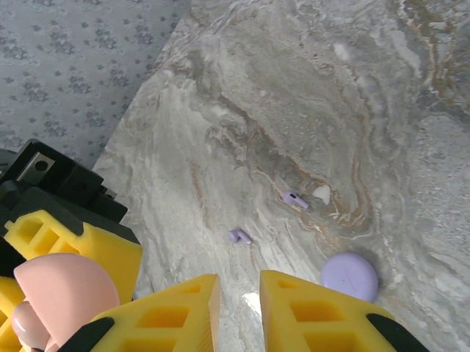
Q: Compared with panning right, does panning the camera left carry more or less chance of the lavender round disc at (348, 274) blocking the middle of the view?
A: Less.
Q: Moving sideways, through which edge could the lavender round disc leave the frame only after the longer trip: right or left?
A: Left.
